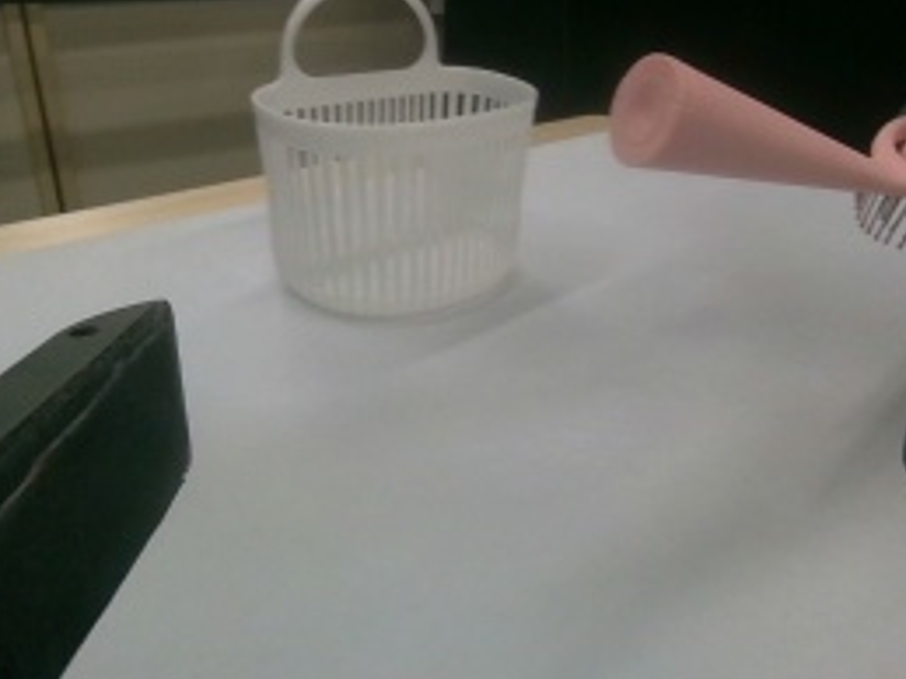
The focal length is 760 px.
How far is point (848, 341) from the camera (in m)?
0.357
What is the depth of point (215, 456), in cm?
26.2
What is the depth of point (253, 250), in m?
0.408
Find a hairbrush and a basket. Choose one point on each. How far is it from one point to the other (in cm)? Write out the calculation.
Hairbrush: at (813, 148), depth ~ 21.8 cm
Basket: at (393, 183), depth ~ 31.6 cm
Gap in the image plane ~ 13.0 cm
Depth gap = 31.6 - 21.8 = 9.8 cm
Distance = sqrt(gap in the image plane**2 + depth gap**2) = sqrt(13.0**2 + 9.8**2) = 16.3 cm
